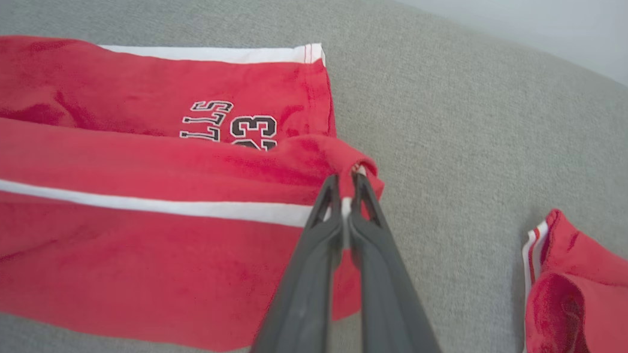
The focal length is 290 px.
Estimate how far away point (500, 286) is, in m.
0.21
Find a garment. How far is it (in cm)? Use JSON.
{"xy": [154, 160], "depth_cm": 16.2}
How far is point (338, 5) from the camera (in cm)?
29.2
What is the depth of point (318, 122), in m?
0.22
